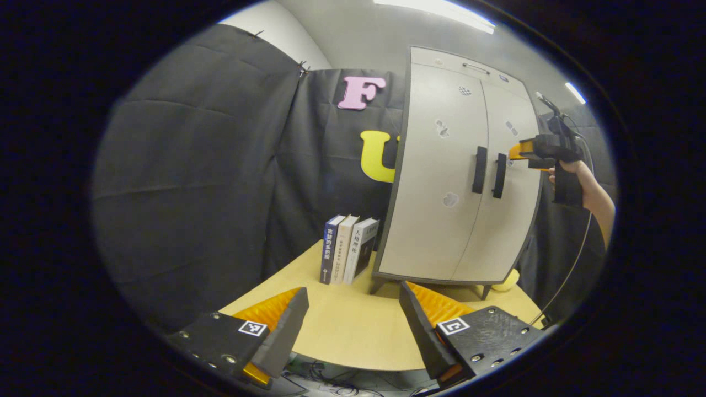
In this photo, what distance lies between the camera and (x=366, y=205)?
1.02 metres

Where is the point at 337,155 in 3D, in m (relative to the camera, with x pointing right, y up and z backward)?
(-0.087, 0.311, -1.024)

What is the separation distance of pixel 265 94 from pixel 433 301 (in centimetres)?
121.0

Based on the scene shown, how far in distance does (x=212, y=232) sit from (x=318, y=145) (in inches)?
32.95

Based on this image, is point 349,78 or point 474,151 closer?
point 474,151

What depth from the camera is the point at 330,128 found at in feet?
3.35

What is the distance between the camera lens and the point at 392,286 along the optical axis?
26.14 inches

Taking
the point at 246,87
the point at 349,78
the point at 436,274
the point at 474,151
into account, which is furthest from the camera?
the point at 349,78

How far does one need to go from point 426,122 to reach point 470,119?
160 millimetres

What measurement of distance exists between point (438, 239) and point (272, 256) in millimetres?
1052

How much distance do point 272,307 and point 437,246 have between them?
0.53m

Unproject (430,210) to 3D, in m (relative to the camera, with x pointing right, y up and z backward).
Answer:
(0.237, -0.035, -0.495)

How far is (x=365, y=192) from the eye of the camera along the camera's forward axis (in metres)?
1.01

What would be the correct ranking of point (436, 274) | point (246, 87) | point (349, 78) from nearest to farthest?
point (436, 274), point (246, 87), point (349, 78)

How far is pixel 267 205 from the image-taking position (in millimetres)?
982

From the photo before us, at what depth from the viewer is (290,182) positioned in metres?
1.05

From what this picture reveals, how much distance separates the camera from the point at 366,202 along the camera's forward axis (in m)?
1.02

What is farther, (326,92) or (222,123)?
(326,92)

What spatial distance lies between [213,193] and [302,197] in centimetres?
54.7

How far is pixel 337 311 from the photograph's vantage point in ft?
1.54

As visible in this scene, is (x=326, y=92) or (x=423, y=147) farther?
(x=326, y=92)

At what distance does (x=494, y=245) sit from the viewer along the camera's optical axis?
17.57 inches

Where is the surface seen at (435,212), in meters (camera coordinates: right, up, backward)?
(0.253, -0.041, -0.492)
